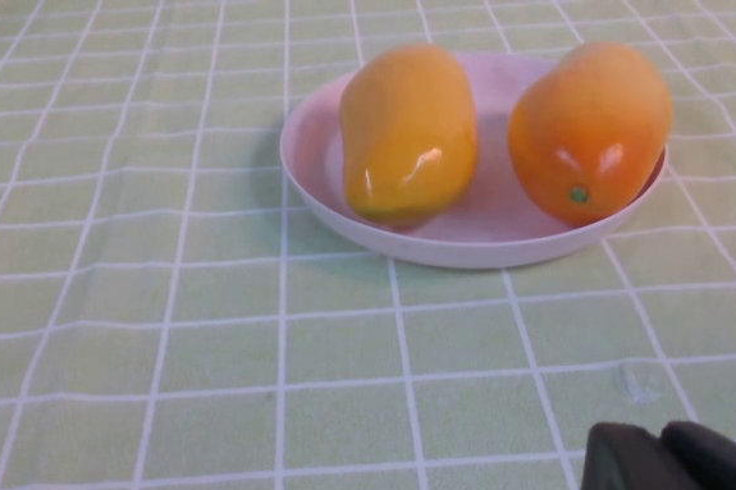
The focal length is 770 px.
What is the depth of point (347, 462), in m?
0.267
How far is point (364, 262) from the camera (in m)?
0.349
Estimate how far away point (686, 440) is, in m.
0.103
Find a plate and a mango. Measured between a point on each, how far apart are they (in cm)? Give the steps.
Plate: at (496, 229), depth ≈ 36.0 cm
Mango: at (407, 105), depth ≈ 34.1 cm
Difference in the image plane ≈ 6.8 cm
Depth difference = 36.0 − 34.1 = 1.9 cm
Distance = √(difference in the image plane² + depth difference²) = √(6.8² + 1.9²) = 7.1 cm
